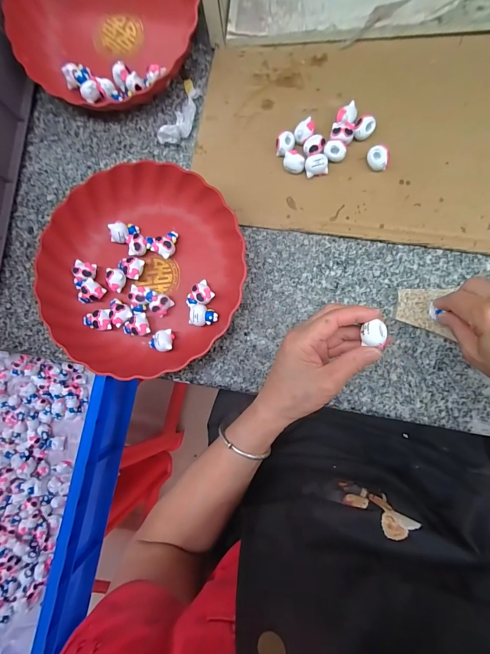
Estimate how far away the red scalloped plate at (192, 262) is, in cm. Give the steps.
Opposite edges: (143, 160), (143, 379)
Physical size ≈ 26.2 cm
Apparent size = 379 - 160 = 219 px
Focal length ≈ 300 px
Depth = focal length * physical size / apparent size = 300 * 26.2 / 219 = 35.9 cm
